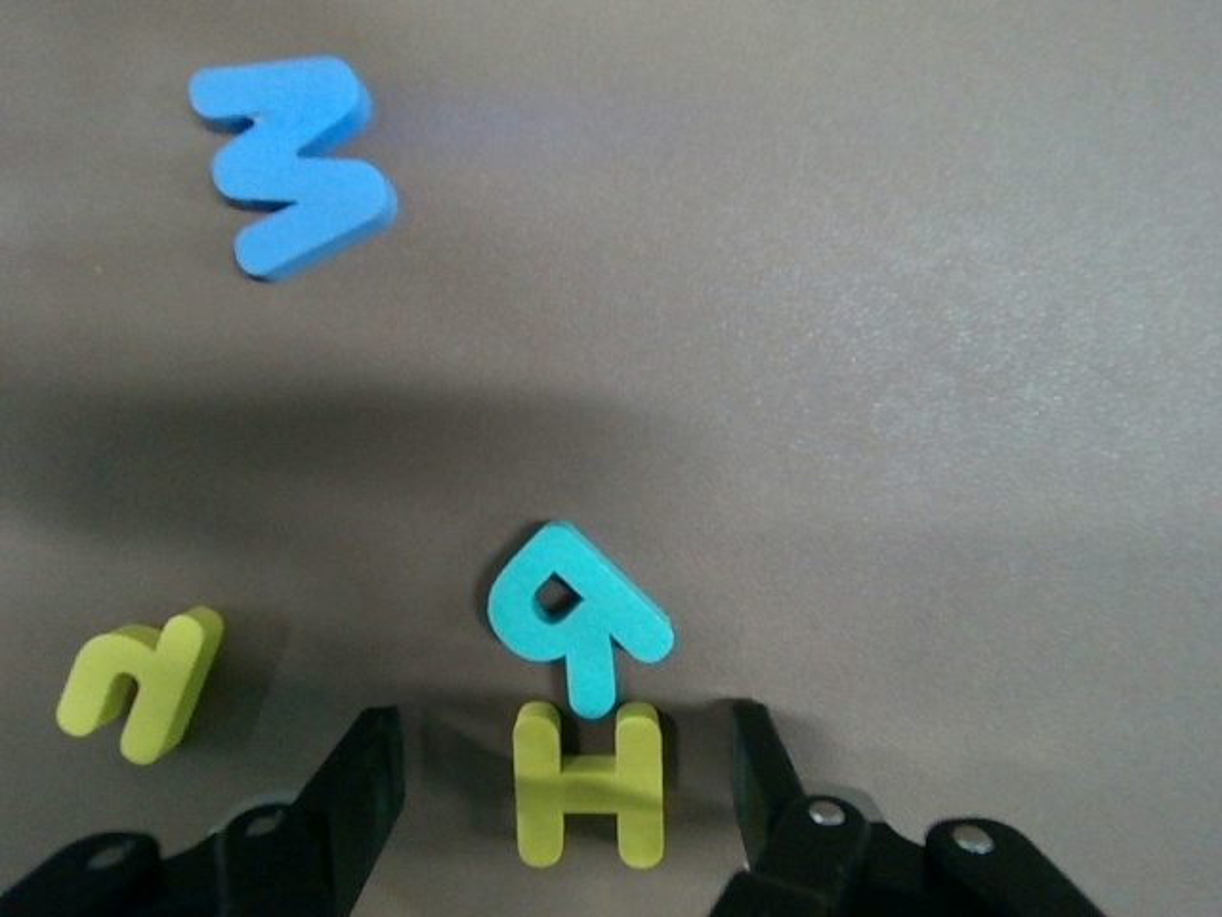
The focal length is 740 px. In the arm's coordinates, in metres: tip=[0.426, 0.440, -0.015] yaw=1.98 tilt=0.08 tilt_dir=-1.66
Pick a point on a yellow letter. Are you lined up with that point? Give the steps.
Yellow letter: pixel (163, 663)
Going straight down, the gripper lands at: (566, 730)
Gap right in the picture ≈ -0.076 m
Gap up in the picture ≈ 0.022 m
Picture right, in the arm's axes = (cos(yaw), sin(yaw)) = (cos(1.98), sin(1.98)) = (-0.398, 0.917)
Picture up, in the arm's axes = (-sin(yaw), cos(yaw)) = (-0.917, -0.398)
Move = gap right · picture right + gap up · picture up = -0.076 · (-0.398, 0.917) + 0.022 · (-0.917, -0.398) = (0.010, -0.078) m
Target = tip + move = (0.426, 0.440) + (0.010, -0.078) = (0.436, 0.362) m
Distance to move = √(0.010² + (-0.078)²) = 0.079 m
Lined up (within 0.02 m)? 0.079 ≥ 0.02, so no
